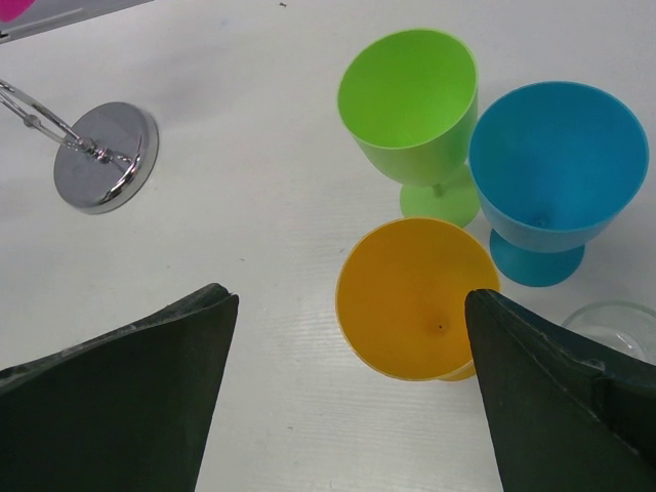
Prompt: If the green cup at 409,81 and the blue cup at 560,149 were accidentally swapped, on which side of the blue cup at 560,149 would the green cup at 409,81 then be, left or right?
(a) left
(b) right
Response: (b)

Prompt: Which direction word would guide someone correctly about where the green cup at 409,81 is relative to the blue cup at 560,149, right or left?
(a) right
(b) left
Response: (b)

